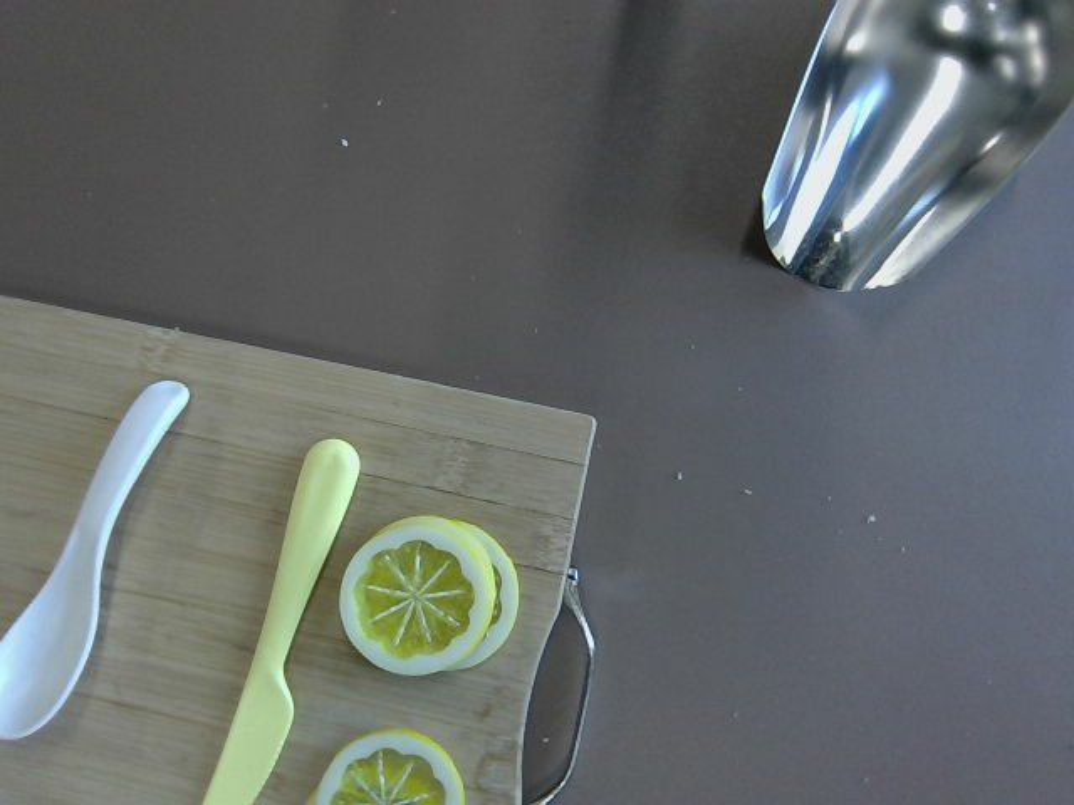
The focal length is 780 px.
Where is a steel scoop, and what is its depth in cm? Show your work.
Position in the image: (927, 99)
Opposite edges: (779, 145), (1036, 145)
Size in the image = 1036 - 779 = 257 px
Actual size ≈ 9.6 cm
Depth = focal length * actual size / size in the image = 780 * 9.6 / 257 = 29.1 cm
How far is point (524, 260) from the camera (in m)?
0.335
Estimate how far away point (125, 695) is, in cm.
31.1
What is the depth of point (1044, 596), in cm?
31.6
